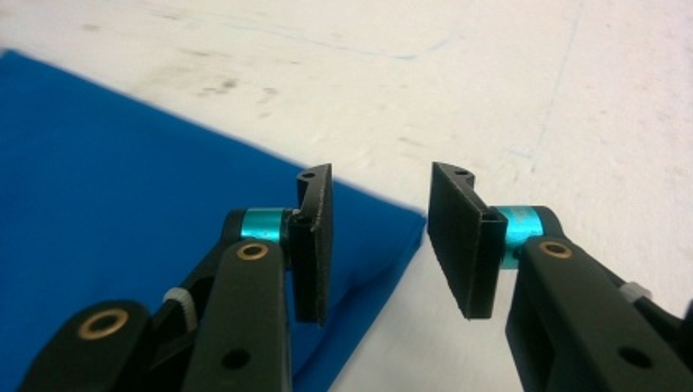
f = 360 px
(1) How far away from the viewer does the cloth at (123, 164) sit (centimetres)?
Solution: 19.9 centimetres.
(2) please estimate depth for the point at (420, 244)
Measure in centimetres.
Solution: 15.4 centimetres.
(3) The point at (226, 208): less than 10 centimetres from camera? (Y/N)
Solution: N.
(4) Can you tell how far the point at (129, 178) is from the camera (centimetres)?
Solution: 19.2 centimetres.
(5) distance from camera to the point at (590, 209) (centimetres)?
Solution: 15.3 centimetres.
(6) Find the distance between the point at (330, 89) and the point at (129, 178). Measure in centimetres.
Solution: 12.5 centimetres.
